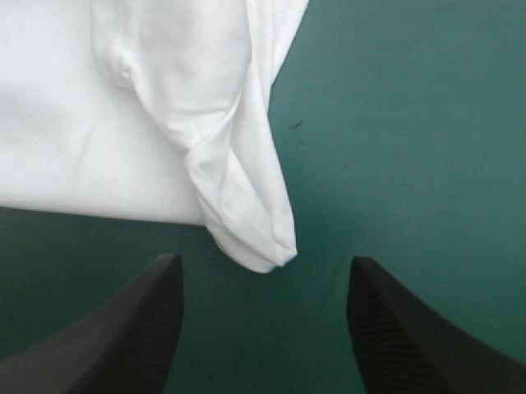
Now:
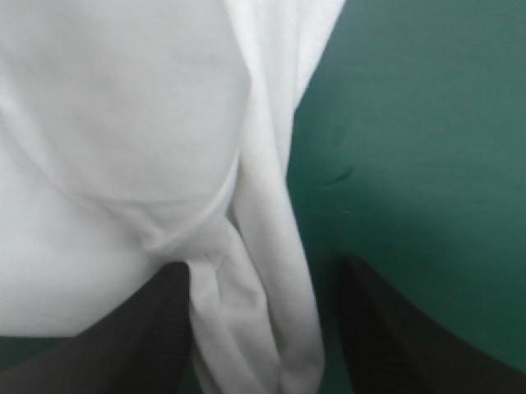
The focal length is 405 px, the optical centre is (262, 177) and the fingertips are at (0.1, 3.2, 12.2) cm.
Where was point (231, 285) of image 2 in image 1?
[233, 183]
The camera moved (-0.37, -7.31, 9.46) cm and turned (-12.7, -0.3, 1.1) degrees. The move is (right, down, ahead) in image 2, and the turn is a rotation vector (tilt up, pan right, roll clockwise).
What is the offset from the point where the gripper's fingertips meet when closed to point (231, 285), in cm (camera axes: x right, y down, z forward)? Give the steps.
In image 1: (233, 183)
Lens distortion: small
Corrected for the turn = (233, 183) rotated by (12.7, 0.3, -1.1) degrees = (234, 93)
Shift in y = 93 - 285 = -192 px
Pixels from centre = 93 - 177 = -84 px
Depth = (focal length * move down - pixels from centre * move ahead) / shift = (405 * (-7.31) - (-84) * 9.46) / (-192) = (-2960.55 - (-794.64)) / (-192) = -2165.91 / (-192) = 11.3 cm
Right of the camera = (x - centre x) * depth / focal length = (231 - 262) * 11.3 / 405 = -0.9 cm
Down from the camera = (y - centre y) * depth / focal length = (285 - 177) * 11.3 / 405 = 3.0 cm
From the fingertips = (right, down, depth) - fingertips = (-0.9, 3.0, 11.3) - (0.1, 3.2, 12.2) = (-1.0, -0.2, -0.9) cm
Between the fingers? yes
